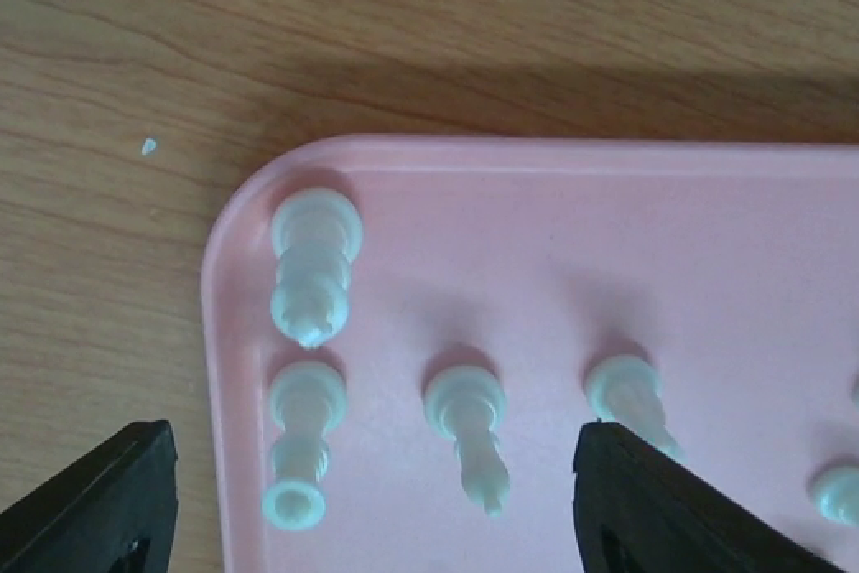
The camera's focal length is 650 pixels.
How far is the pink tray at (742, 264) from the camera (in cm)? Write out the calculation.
Real size ≈ 15.8 cm
Edges: (209, 379), (854, 379)
Apparent size = 854 − 209 = 645 px
Distance = focal length × real size / apparent size = 650 × 15.8 / 645 = 15.9 cm
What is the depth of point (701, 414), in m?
0.163
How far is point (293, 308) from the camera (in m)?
0.101
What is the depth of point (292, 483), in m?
0.120
